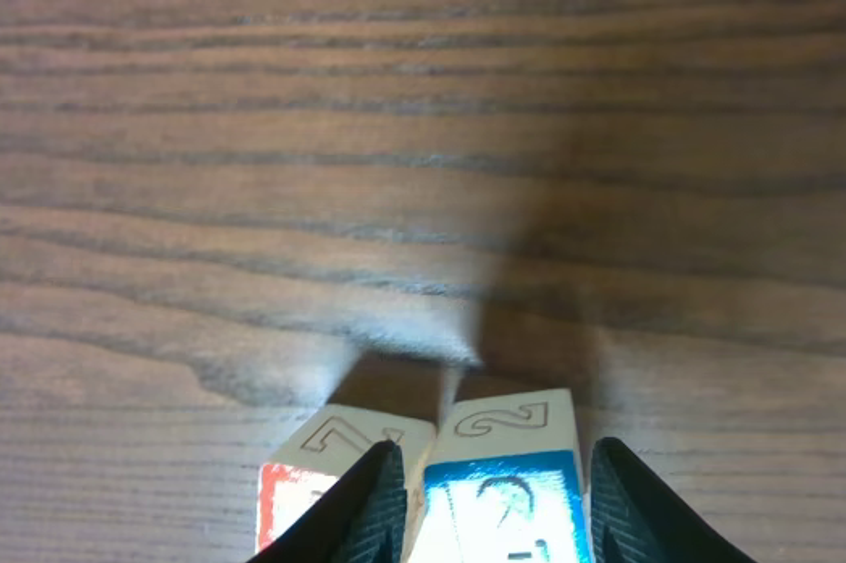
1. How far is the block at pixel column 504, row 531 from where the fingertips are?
About 13 mm.
